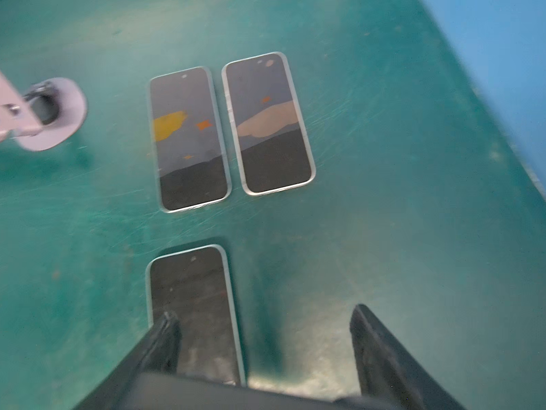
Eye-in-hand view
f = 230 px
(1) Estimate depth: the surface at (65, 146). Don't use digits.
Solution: Twenty-four centimetres
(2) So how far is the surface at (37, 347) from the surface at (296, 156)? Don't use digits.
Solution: Twenty-nine centimetres
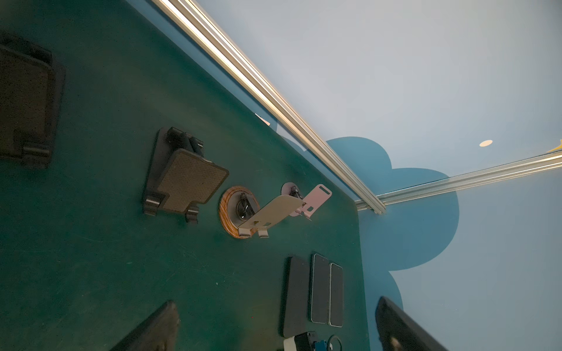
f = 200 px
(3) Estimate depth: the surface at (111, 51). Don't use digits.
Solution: Twenty-seven centimetres
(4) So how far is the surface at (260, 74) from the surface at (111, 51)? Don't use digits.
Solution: Twenty-two centimetres
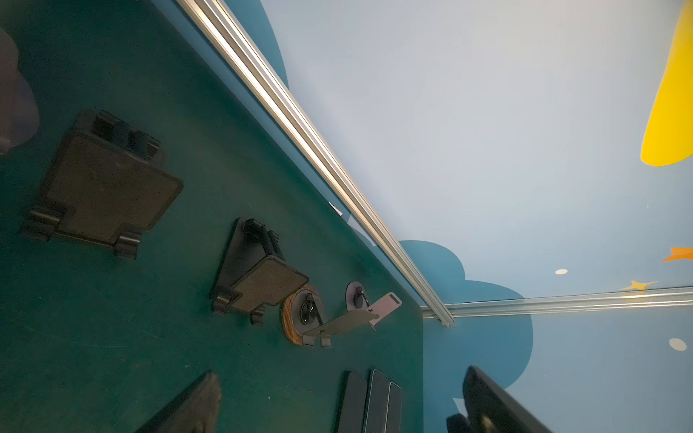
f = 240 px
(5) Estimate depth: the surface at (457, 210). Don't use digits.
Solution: Fifty-one centimetres
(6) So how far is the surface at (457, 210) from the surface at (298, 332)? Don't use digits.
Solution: Thirty-nine centimetres
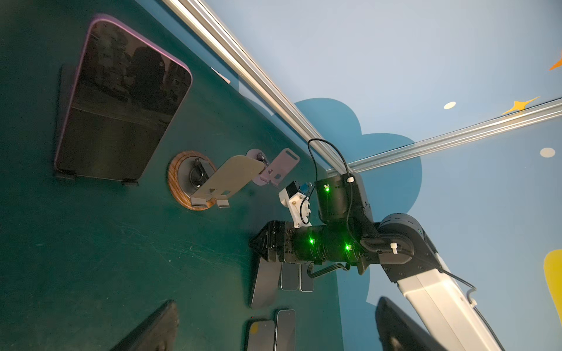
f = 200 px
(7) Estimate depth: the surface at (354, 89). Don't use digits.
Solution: Forty-seven centimetres
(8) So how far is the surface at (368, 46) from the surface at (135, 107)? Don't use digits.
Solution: Forty-one centimetres
